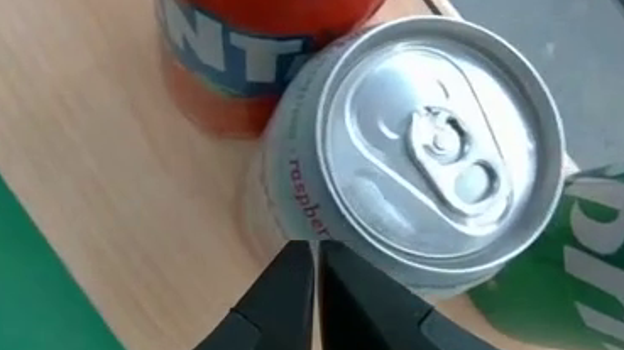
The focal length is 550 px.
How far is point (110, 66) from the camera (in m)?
0.23
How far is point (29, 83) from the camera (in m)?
0.22
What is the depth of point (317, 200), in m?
0.11
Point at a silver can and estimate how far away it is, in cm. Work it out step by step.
Pixel: (405, 168)
Opposite edges: (273, 116), (560, 187)
Size in the image = sqrt((560 - 273)^2 + (187 - 116)^2) = 296 px
Physical size: about 6.3 cm
Distance from the camera = focal length * physical size / size in the image = 550 * 6.3 / 296 = 11.7 cm
